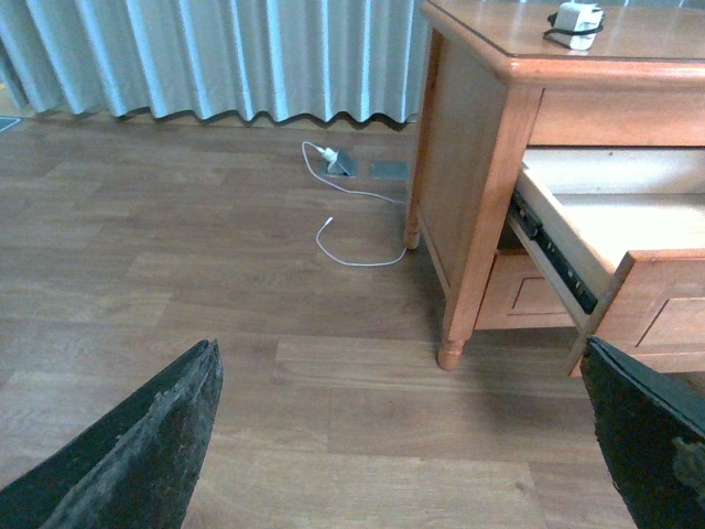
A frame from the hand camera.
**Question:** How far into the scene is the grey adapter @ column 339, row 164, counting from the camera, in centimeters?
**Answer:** 130.1 cm

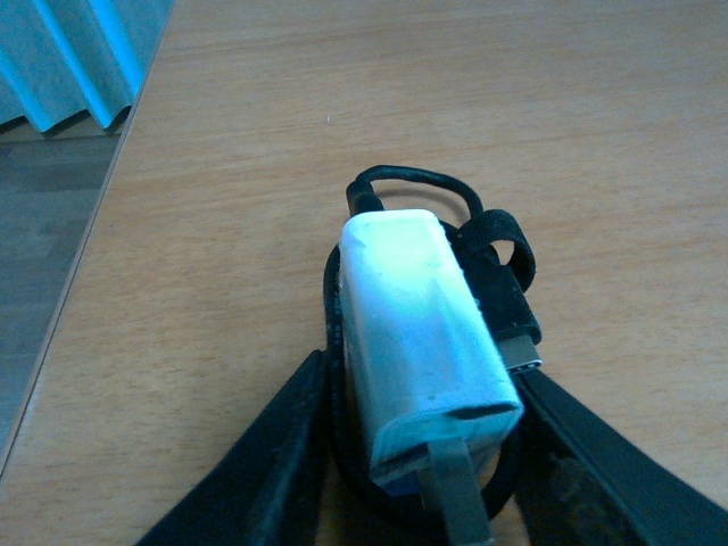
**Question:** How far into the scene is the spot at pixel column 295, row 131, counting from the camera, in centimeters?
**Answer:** 17.3 cm

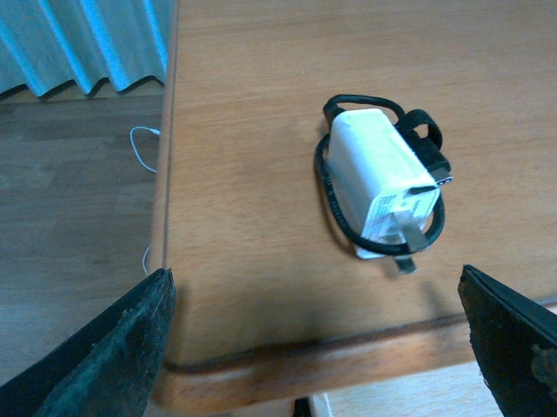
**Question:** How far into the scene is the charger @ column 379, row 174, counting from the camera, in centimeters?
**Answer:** 11.1 cm

